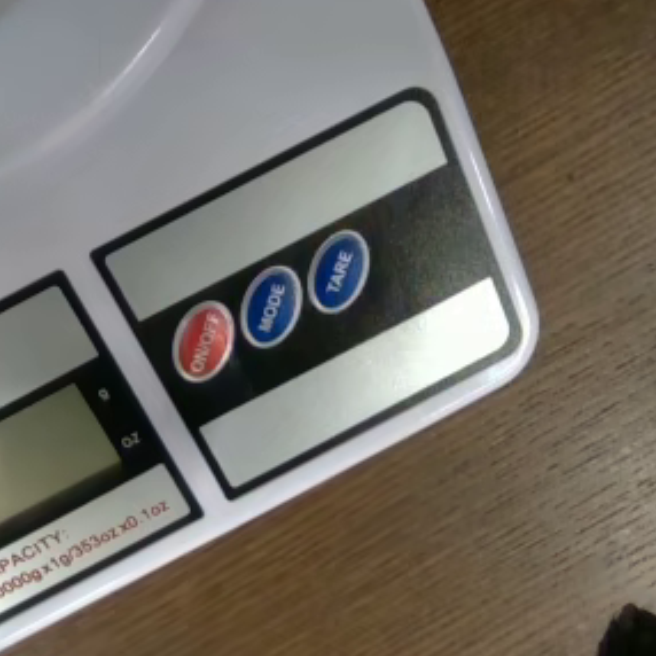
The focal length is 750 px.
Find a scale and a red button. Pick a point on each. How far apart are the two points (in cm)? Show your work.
Scale: at (24, 317), depth ≈ 13.4 cm
Red button: at (207, 329), depth ≈ 14.0 cm
Gap across the image ≈ 3.3 cm
Depth gap = 14.0 - 13.4 = 0.6 cm
Distance = √(gap across the image² + depth gap²) = √(3.3² + 0.6²) = 3.4 cm
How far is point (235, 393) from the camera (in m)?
0.14
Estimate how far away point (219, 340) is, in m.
0.14
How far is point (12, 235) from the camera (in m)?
0.13
